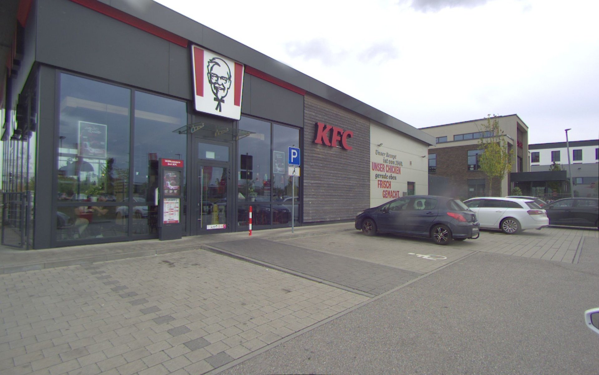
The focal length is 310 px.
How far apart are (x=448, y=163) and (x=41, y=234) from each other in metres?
33.9

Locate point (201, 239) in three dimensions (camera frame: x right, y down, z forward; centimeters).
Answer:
(-270, 128, 826)

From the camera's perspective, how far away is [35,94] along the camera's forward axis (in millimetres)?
7155

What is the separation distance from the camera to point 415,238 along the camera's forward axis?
33.1ft

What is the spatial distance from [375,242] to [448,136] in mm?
32039

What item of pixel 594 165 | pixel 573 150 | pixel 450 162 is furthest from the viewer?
pixel 573 150

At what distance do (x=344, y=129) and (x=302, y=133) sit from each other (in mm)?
2878

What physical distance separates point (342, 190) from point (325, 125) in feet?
10.8

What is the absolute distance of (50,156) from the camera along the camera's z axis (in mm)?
7167

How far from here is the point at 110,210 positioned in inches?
1480

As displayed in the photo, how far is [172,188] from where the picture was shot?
349 inches

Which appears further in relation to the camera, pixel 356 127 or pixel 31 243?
pixel 356 127

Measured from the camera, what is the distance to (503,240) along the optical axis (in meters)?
10.1

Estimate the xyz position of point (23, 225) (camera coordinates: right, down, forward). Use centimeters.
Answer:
(-750, 92, 827)

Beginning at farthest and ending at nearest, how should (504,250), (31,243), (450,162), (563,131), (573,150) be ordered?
(573,150), (450,162), (563,131), (504,250), (31,243)

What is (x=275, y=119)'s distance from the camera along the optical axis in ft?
40.4

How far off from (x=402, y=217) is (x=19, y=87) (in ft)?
40.2

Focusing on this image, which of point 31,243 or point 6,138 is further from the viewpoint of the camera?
point 6,138

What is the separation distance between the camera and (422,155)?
75.3ft

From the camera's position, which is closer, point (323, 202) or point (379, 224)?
point (379, 224)

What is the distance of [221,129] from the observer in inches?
391

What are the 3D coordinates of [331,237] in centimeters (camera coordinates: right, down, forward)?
(95, 147, 972)

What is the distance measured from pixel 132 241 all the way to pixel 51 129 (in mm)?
3096
